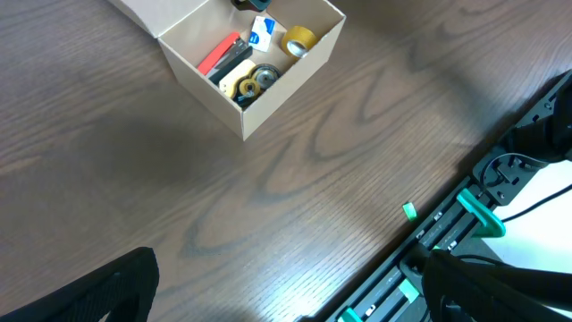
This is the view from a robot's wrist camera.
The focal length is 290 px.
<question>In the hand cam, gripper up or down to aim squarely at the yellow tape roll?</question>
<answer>Up</answer>
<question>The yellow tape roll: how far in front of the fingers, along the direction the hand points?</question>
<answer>37.5 cm</answer>
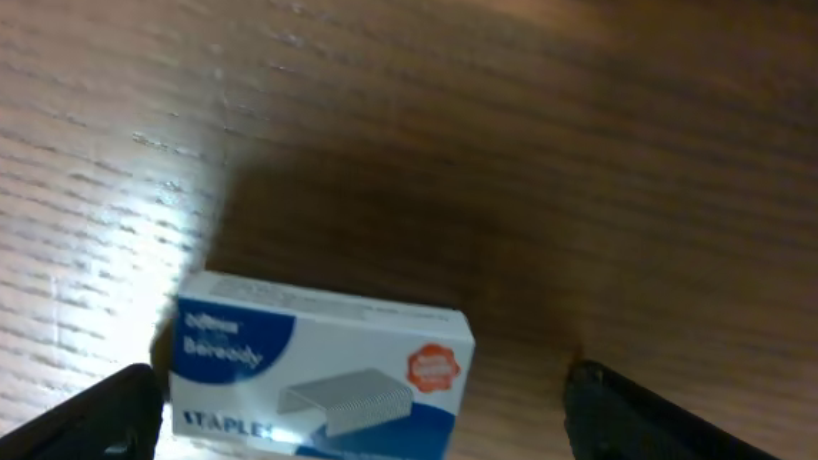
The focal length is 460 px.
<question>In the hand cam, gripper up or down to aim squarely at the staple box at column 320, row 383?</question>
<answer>Up</answer>
